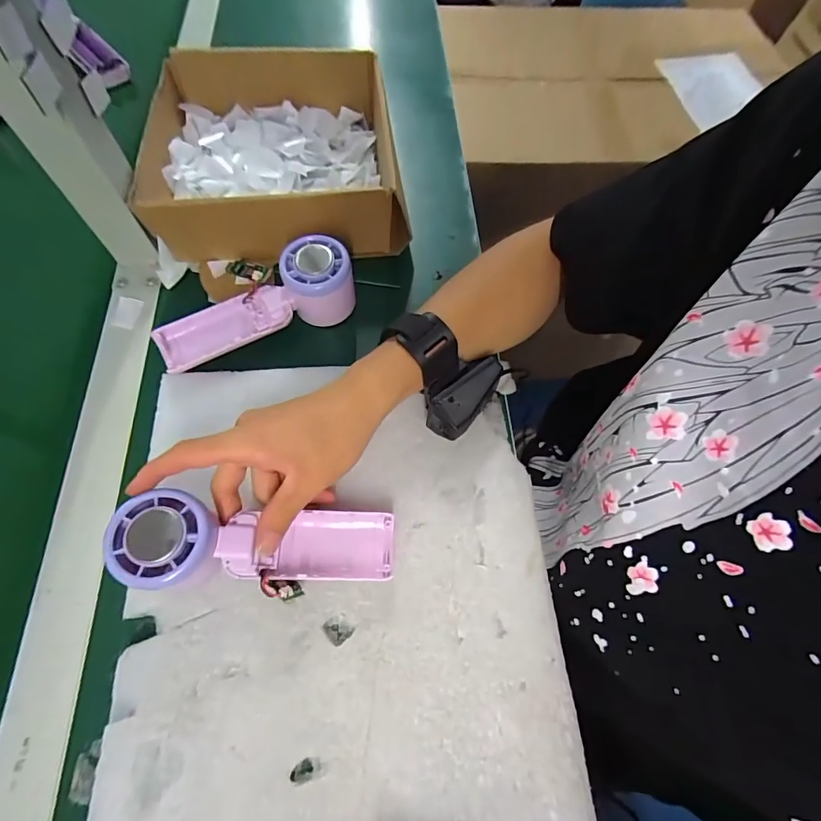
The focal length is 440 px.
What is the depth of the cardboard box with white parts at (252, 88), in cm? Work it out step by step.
Endpoints: (129, 201), (405, 201)
Real span ≈ 27.0 cm
Span in pixels = 405 − 129 = 276 px
Distance from the camera = focal length × real span ÷ span in pixels = 440 × 27.0 ÷ 276 = 43.0 cm
